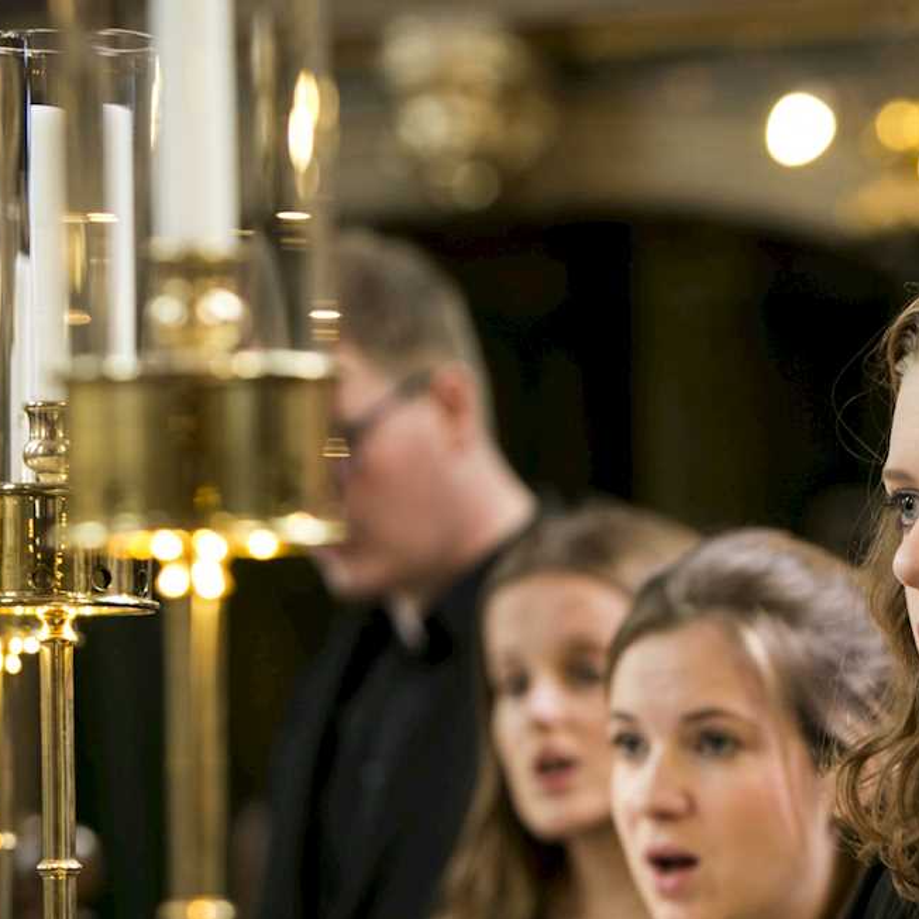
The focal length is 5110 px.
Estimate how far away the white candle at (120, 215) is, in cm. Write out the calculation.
Edge pixels: (117, 104), (124, 357)
Real span ≈ 17.5 cm
Span in pixels = √((124 − 117)² + (357 − 104)²) = 253 px
Distance from the camera = focal length × real span ÷ span in pixels = 5110 × 17.5 ÷ 253 = 353.5 cm
